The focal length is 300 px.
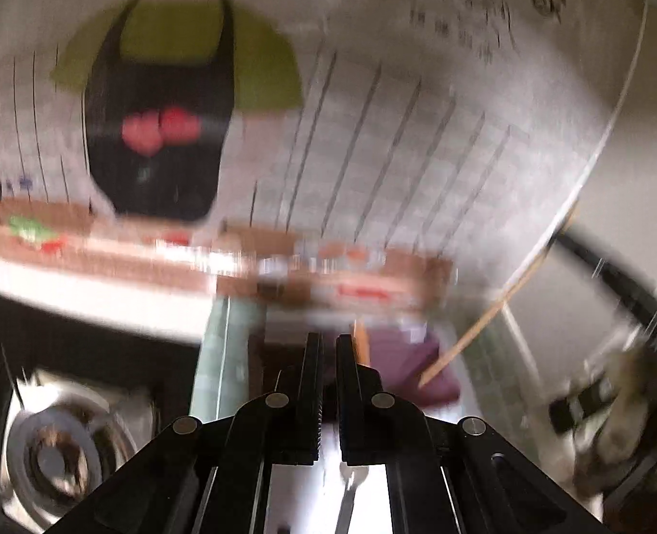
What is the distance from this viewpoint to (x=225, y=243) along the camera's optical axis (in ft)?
1.089

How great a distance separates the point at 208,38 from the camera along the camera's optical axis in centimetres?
17.6

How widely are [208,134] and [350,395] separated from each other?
10.01 inches

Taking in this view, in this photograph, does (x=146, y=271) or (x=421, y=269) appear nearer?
(x=146, y=271)

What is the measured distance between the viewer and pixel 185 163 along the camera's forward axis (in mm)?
255

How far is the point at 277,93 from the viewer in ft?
0.732

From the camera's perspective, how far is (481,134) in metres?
0.263

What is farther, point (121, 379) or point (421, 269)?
point (421, 269)

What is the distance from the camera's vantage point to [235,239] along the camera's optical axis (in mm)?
329

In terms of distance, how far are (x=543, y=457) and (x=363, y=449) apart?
48.6cm

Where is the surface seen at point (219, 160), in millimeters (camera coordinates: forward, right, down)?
(260, -106, -103)

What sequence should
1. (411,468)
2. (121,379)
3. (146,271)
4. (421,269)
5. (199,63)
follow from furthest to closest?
(421,269) → (146,271) → (121,379) → (199,63) → (411,468)

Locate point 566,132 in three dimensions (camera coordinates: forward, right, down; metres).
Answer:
(0.256, 0.304, -0.170)

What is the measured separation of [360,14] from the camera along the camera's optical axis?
17.7 cm

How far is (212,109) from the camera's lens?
0.223 metres

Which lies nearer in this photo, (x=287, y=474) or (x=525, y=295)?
(x=287, y=474)

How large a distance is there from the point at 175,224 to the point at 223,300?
4.46 inches

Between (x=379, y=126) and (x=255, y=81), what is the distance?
12.1 centimetres

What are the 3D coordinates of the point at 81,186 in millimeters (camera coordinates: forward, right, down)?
(243, -285, -92)

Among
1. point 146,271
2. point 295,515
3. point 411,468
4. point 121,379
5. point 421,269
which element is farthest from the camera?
point 421,269

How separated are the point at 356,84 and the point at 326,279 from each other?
238 mm

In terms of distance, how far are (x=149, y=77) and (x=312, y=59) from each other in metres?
0.147

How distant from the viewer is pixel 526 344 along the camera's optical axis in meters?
0.394
